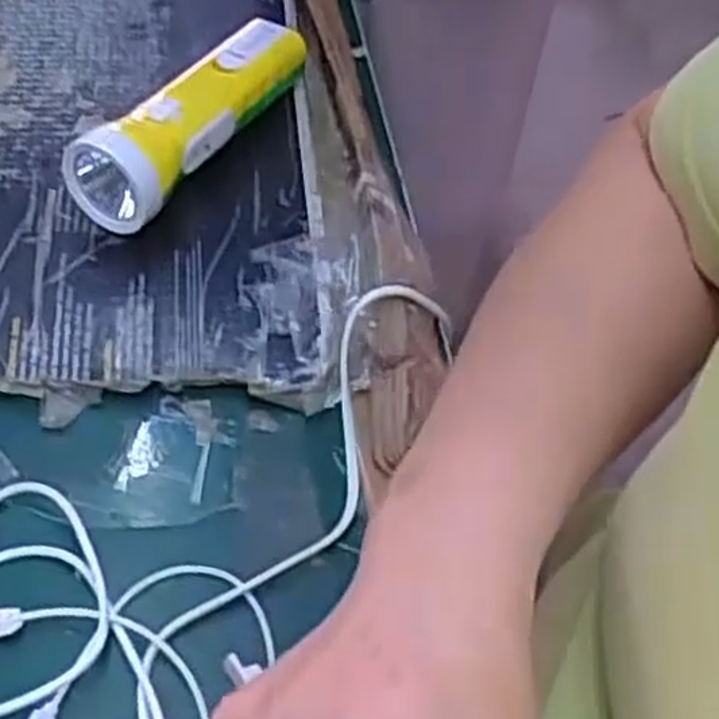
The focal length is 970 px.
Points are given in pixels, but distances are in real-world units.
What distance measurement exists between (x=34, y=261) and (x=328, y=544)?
0.698 ft

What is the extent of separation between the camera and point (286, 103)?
1.892ft

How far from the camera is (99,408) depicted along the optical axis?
1.469ft

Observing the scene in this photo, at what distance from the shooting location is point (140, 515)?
41.8cm

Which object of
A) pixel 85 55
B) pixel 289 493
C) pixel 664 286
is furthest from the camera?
pixel 85 55

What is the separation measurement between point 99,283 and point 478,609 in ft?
0.95

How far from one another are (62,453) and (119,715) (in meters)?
0.12

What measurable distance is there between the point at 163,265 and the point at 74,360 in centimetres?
7.5

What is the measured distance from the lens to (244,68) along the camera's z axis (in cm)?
54.5

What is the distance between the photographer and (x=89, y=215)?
0.50m

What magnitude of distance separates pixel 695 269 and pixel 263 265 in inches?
8.78

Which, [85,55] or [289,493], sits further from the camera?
[85,55]

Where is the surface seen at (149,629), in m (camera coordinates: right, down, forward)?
(-0.085, 0.109, 0.382)

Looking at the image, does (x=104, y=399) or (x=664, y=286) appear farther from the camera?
(x=104, y=399)

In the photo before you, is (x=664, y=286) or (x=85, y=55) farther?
(x=85, y=55)

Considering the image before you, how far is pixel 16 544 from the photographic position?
1.311 feet

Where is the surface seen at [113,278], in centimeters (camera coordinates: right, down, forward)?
(-12.5, -4.1, 48.5)

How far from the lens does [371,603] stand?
275 millimetres

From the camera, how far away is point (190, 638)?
0.38 meters

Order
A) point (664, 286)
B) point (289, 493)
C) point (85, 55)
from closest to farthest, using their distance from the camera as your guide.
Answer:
1. point (664, 286)
2. point (289, 493)
3. point (85, 55)

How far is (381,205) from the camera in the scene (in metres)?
0.49

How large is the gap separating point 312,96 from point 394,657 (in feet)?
1.34

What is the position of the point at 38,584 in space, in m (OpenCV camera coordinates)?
(-0.133, 0.093, 0.388)
